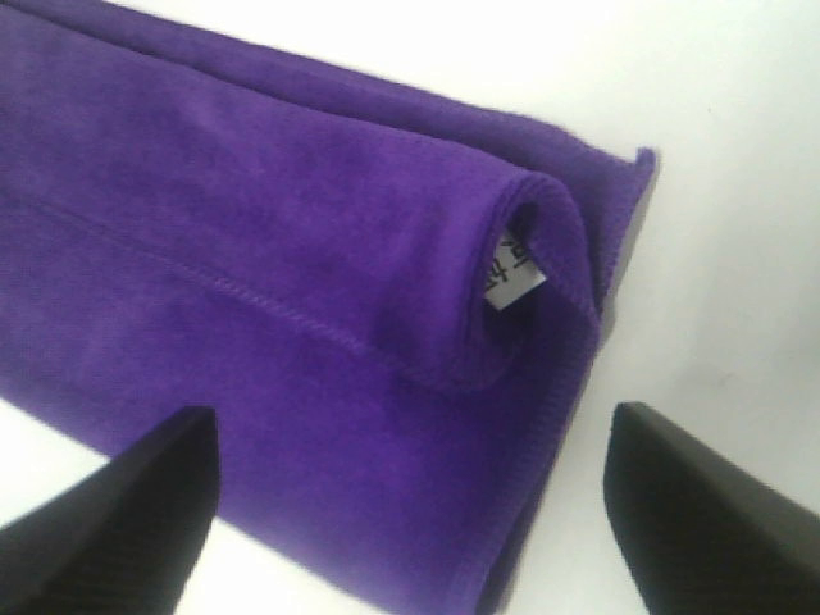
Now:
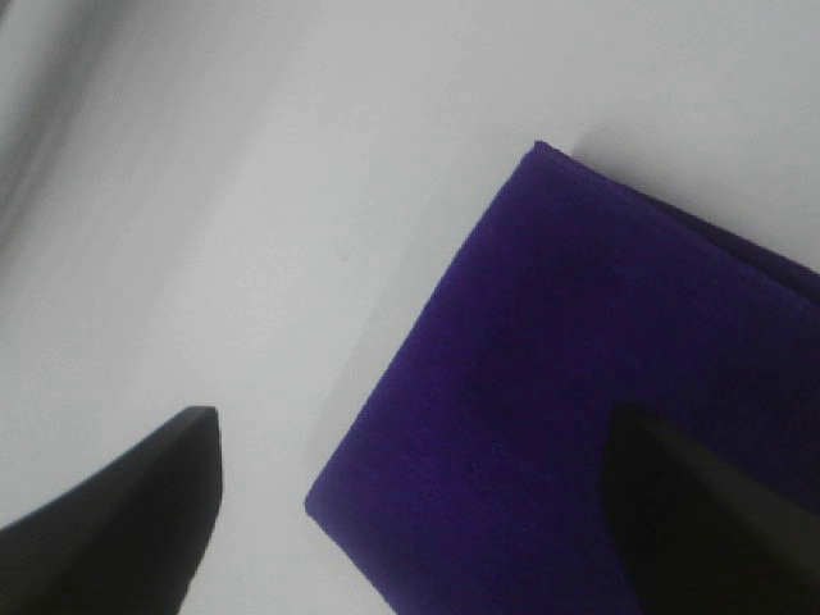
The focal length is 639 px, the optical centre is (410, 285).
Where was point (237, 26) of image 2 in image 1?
out of view
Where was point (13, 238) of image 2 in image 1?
out of view
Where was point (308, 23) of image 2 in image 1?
out of view
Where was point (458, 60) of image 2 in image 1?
out of view
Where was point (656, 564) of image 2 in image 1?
on the gripper
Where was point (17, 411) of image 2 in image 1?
out of view
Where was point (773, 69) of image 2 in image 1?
out of view
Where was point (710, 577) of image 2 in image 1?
on the gripper
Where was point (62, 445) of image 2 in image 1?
out of view
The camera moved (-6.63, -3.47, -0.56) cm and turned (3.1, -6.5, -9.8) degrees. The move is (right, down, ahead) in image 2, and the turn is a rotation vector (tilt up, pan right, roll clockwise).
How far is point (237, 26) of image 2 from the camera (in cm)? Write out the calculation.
Same point in image 1: out of view, so can't triangulate
Depth ≈ 32.1 cm
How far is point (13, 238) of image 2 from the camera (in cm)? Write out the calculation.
Same point in image 1: out of view, so can't triangulate
Depth ≈ 36.3 cm
